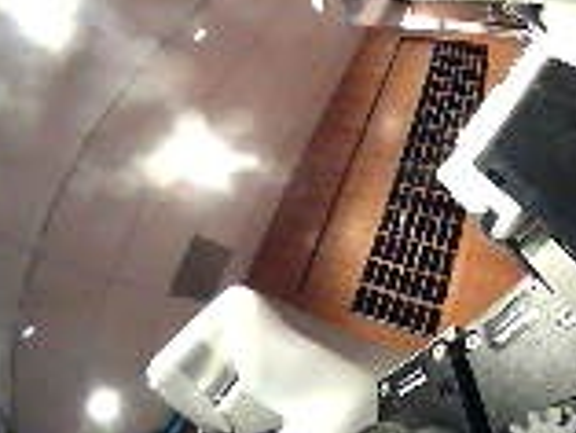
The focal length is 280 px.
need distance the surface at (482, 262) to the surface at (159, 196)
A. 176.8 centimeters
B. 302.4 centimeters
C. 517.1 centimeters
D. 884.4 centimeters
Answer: B.
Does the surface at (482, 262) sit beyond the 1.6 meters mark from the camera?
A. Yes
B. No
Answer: A.
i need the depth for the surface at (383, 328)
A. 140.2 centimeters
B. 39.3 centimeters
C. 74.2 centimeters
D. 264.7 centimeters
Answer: D.
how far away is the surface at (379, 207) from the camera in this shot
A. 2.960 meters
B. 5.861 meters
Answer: A.
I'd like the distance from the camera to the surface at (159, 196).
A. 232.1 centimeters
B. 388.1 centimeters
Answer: A.
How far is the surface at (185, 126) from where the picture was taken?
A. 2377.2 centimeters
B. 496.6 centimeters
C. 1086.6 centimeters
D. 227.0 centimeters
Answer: D.
